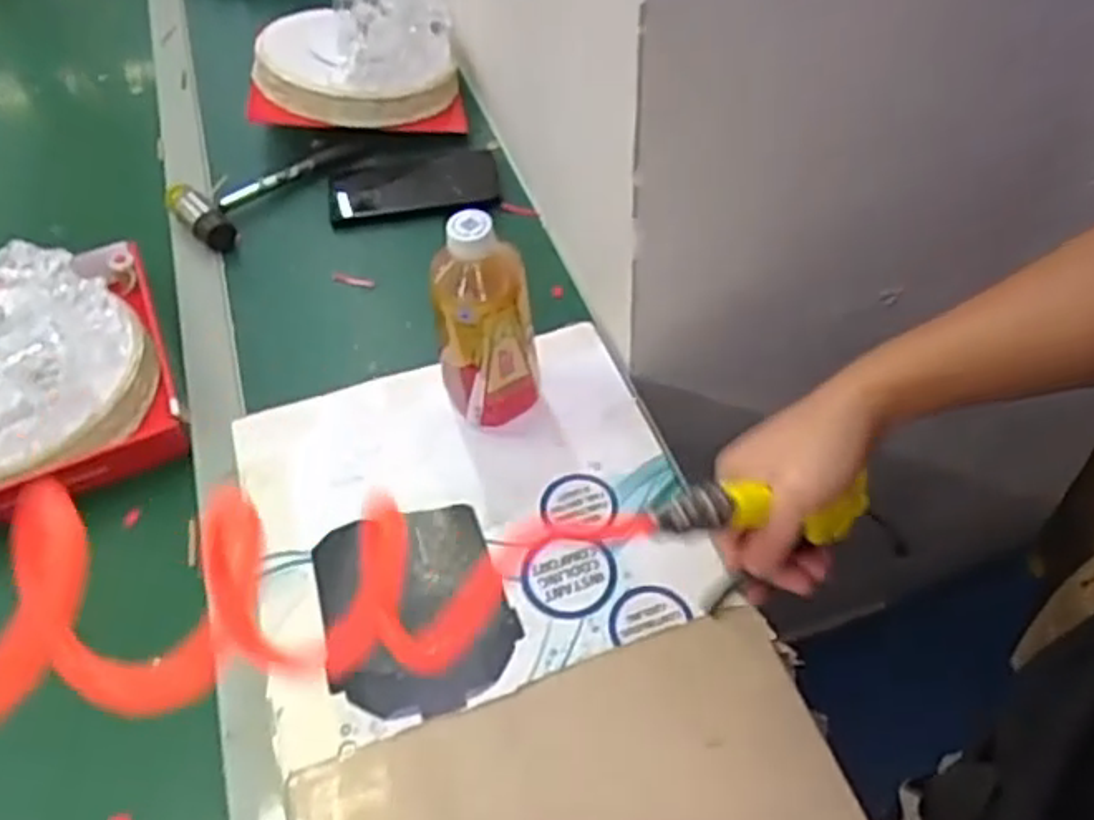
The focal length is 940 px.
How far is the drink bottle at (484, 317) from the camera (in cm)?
68.8
